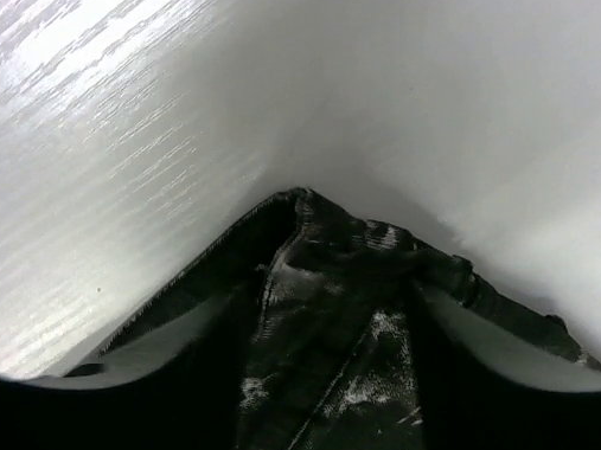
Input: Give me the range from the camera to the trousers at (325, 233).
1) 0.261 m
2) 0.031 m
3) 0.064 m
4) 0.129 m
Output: 4)
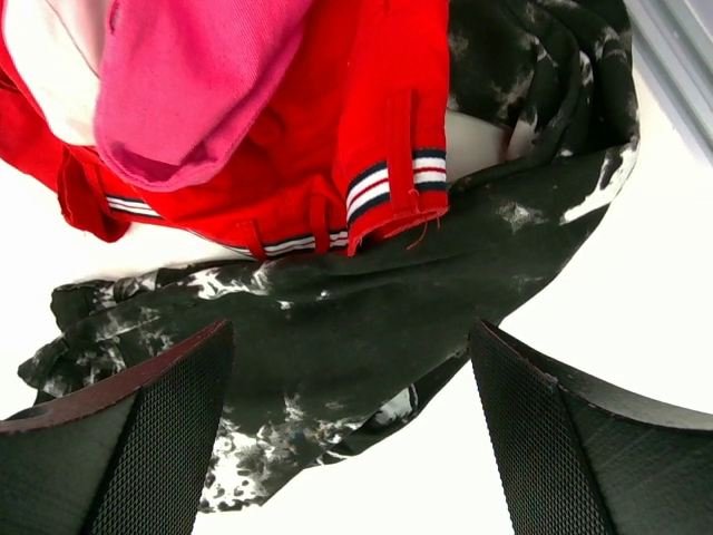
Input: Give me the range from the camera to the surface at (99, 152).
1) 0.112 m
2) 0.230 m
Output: 2)
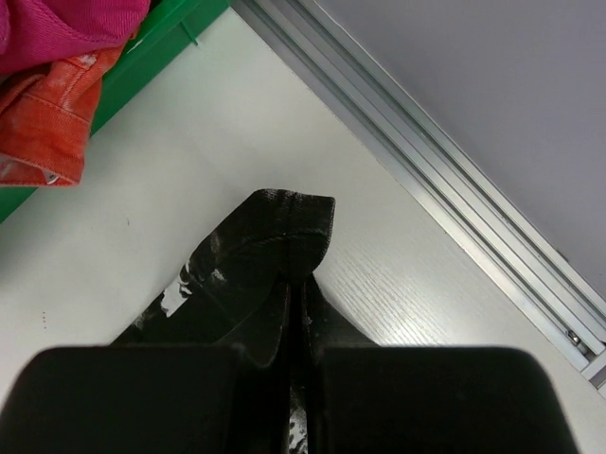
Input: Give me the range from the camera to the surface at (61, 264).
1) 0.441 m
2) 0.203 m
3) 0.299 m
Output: 3)
